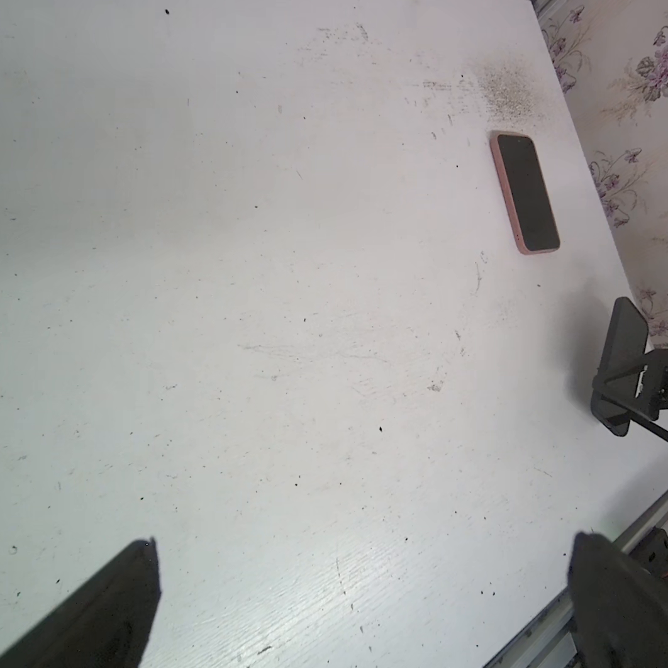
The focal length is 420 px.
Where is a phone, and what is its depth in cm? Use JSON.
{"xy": [529, 210], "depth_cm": 53.7}
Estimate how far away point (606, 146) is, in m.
0.701
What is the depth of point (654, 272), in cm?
68.7
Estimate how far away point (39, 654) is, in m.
0.063
